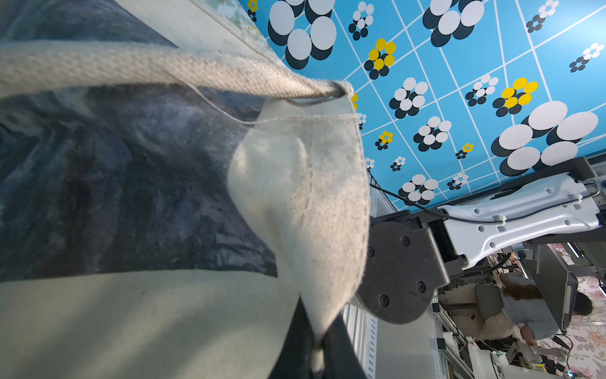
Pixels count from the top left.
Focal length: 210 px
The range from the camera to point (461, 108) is 0.617 m.
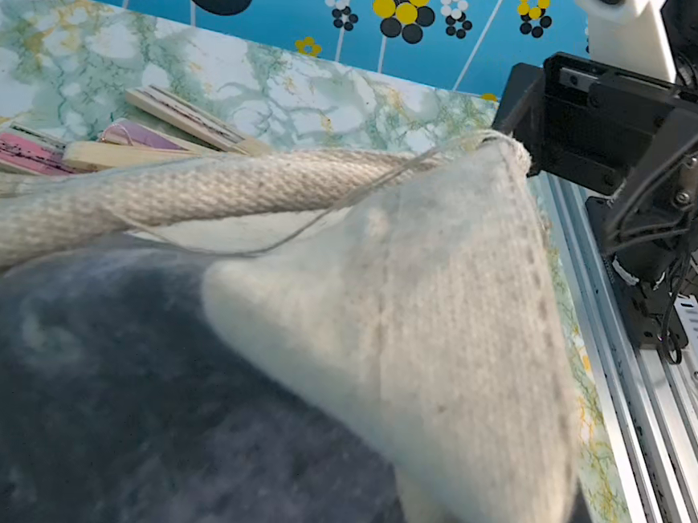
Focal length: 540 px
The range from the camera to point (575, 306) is 0.528 m.
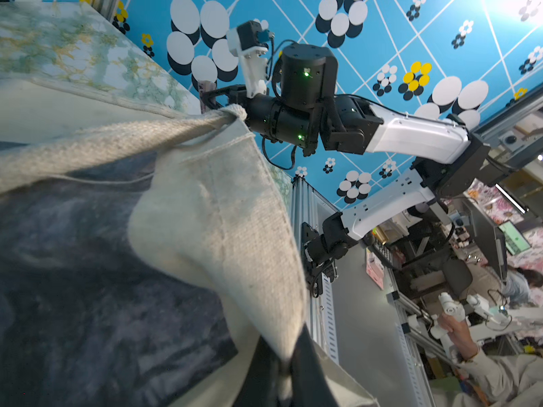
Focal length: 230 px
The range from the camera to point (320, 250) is 0.598 m.
